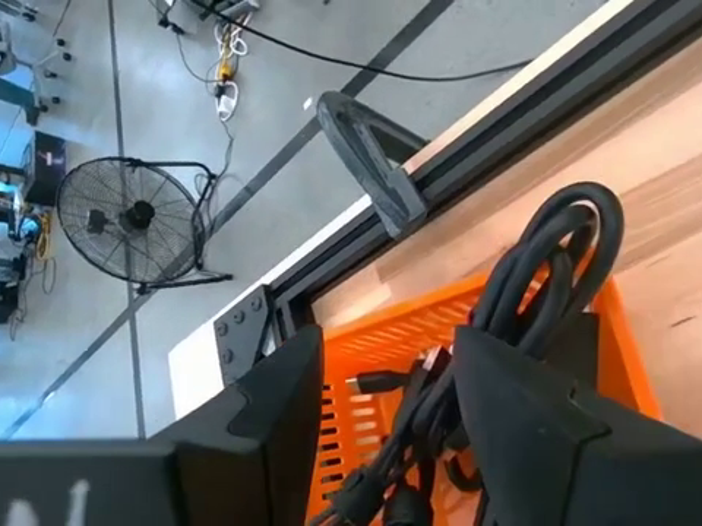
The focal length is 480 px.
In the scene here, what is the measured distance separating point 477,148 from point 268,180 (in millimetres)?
1614

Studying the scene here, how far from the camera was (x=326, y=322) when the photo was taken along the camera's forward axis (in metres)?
0.293

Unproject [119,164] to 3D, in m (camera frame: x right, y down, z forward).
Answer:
(-0.930, -0.396, 1.891)

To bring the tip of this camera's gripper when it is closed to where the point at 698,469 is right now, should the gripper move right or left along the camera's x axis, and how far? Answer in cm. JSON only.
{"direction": "right", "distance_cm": 2.2}

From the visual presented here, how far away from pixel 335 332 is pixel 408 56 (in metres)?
1.356

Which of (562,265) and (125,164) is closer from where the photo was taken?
(562,265)

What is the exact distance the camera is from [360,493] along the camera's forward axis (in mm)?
184

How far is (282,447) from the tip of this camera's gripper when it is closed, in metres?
0.047

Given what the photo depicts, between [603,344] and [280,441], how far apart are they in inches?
4.57

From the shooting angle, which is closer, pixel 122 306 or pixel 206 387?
pixel 206 387

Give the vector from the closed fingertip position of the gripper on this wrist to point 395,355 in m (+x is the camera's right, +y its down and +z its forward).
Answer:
(0.012, 0.025, 0.120)

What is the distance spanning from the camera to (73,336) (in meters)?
2.958

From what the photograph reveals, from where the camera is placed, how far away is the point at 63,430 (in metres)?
2.875

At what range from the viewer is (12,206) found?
375.5cm

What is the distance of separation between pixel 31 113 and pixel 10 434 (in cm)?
272.3

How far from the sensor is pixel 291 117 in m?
1.737

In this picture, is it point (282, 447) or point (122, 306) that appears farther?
point (122, 306)

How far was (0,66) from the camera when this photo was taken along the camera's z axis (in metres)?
4.042

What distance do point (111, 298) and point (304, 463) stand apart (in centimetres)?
289.2

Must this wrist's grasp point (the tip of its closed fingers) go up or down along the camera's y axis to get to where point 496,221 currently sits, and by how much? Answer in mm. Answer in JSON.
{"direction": "up", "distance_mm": 40}

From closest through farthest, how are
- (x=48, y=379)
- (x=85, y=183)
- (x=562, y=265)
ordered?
(x=562, y=265) → (x=85, y=183) → (x=48, y=379)

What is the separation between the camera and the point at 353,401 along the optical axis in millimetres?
248

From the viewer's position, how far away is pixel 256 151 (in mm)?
1861

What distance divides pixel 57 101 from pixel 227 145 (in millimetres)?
2898

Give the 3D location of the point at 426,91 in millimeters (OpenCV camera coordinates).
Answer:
(211, -482, 1332)

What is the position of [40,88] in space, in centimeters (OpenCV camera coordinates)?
(-283.1, -159.2, 427.7)

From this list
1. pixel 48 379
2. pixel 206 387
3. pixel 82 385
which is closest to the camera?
pixel 206 387
